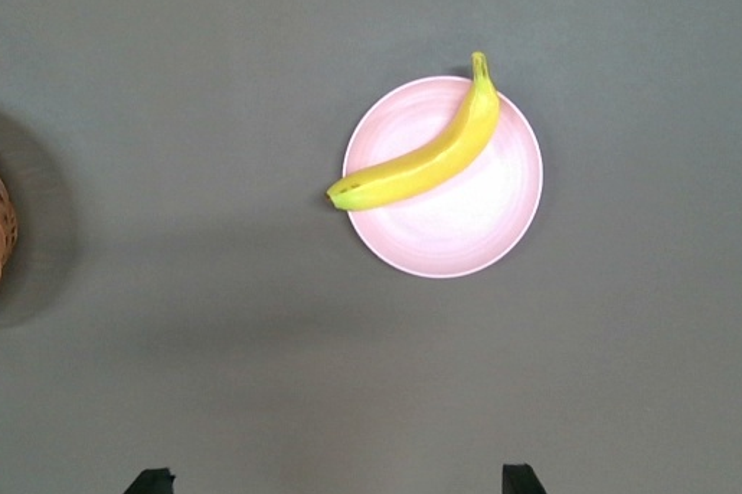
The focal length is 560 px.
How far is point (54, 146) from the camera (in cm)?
57.2
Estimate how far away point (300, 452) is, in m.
0.651
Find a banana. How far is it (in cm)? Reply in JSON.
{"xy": [421, 156], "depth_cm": 53.2}
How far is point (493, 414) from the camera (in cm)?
63.4
